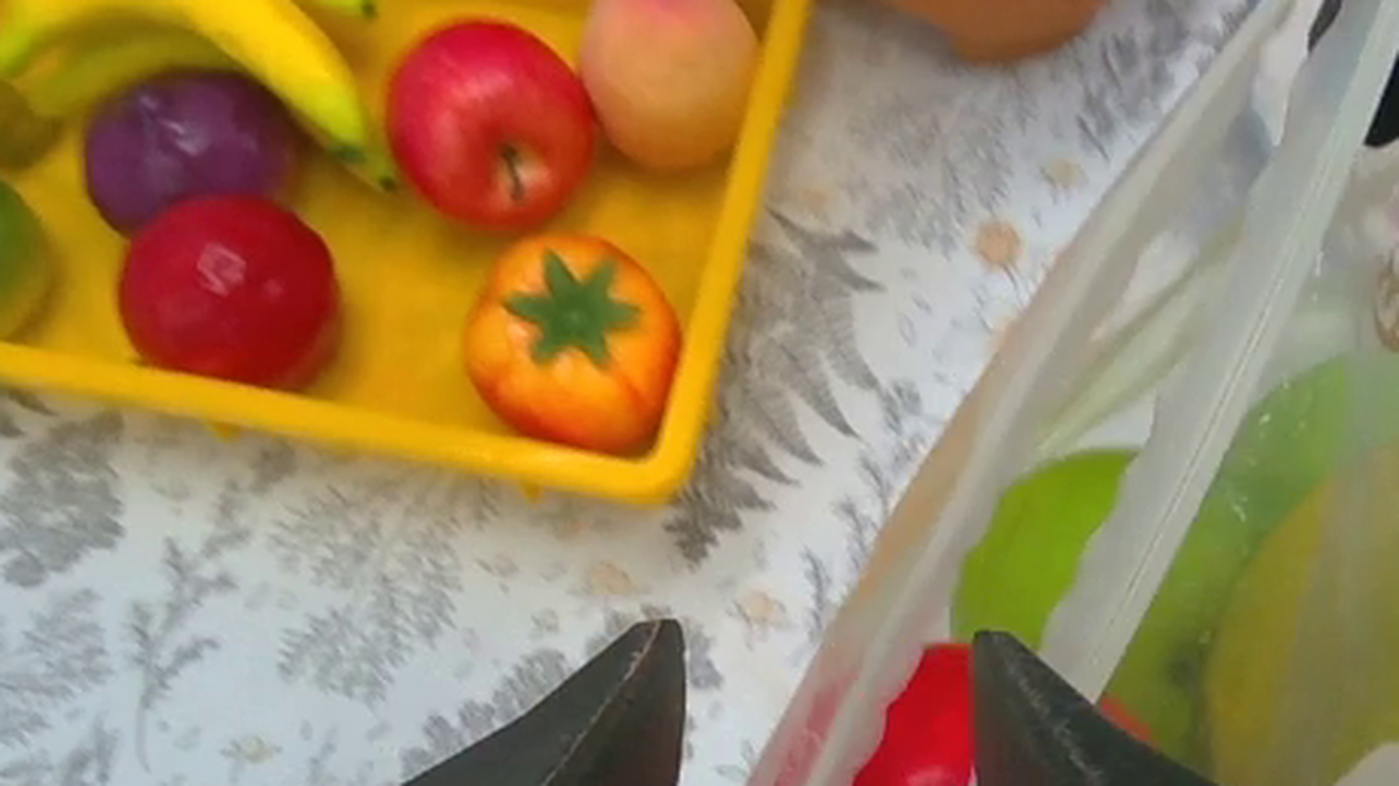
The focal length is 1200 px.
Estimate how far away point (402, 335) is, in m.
0.479
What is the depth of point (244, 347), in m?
0.419
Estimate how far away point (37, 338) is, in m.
0.477
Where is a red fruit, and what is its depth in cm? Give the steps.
Pixel: (229, 286)
Edge pixels: (229, 198), (229, 377)
Apparent size = 377 − 198 = 179 px
Actual size ≈ 6.5 cm
Distance from the camera = focal length × actual size ÷ apparent size = 1200 × 6.5 ÷ 179 = 43.6 cm
